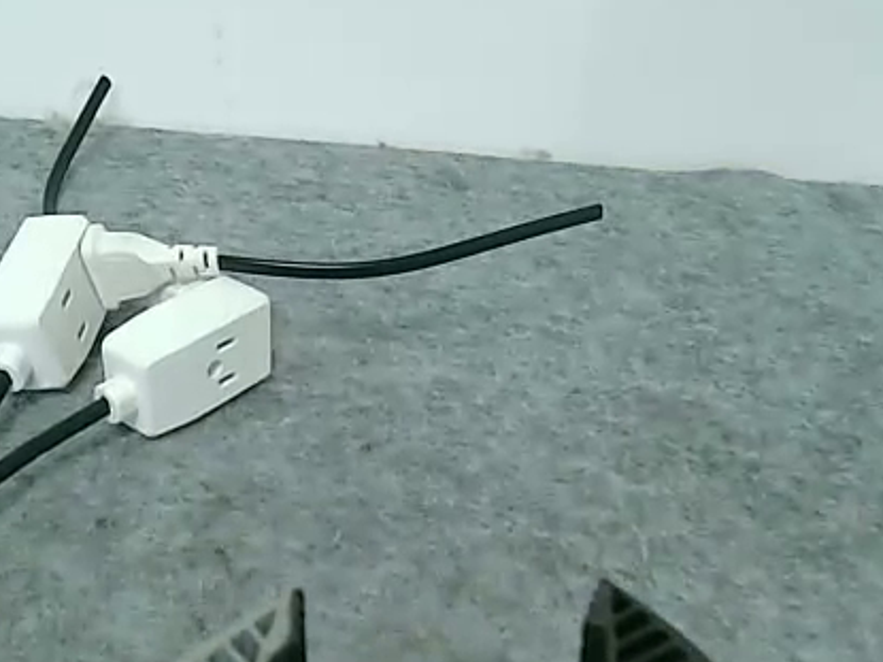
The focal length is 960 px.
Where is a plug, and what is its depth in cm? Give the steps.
Location: (190, 354)
Opposite edges: (106, 399), (269, 307)
Span in pixels = √((269 - 106)² + (399 - 307)²) = 187 px
True span ≈ 5.7 cm
Depth = focal length · true span / span in pixels = 960 · 5.7 / 187 = 29.3 cm
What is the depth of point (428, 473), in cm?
28.9
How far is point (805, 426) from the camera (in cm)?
34.1
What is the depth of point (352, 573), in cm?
25.5
